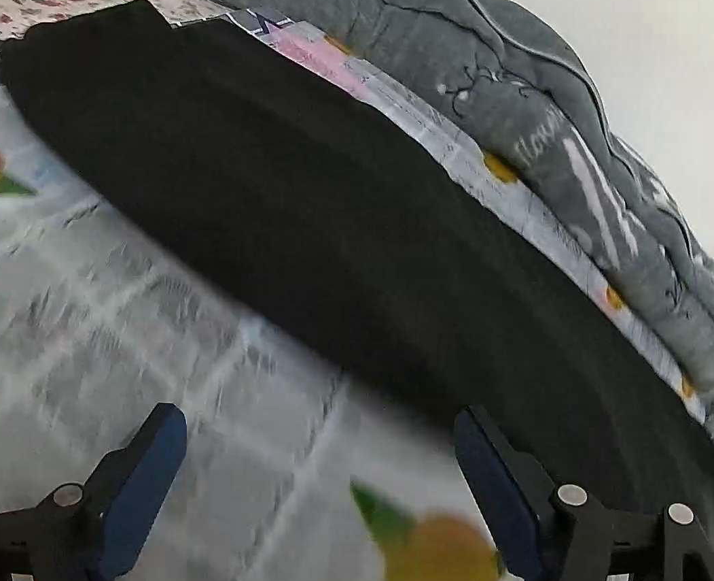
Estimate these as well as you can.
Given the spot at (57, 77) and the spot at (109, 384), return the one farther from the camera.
the spot at (57, 77)
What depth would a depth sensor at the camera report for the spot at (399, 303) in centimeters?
18 cm
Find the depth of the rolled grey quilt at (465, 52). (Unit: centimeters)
47 cm
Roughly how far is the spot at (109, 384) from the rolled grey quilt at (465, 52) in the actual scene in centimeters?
55 cm
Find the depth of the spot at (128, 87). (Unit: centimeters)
16 cm
